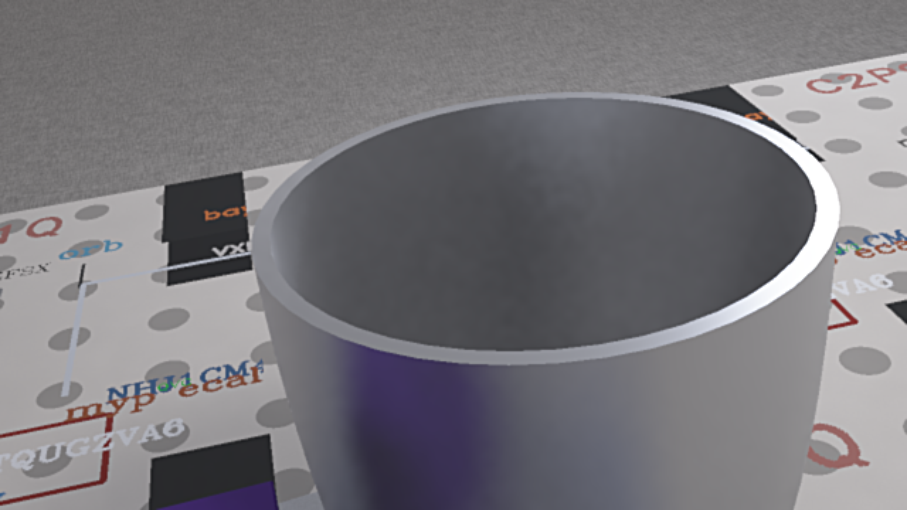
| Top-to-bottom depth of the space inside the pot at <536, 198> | 10.5 centimeters |
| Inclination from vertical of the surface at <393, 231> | 3° |
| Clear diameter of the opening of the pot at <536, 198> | 13.4 centimeters |
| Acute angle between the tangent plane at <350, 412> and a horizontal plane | 89° |
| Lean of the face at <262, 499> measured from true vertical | 90° |
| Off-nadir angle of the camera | 61° |
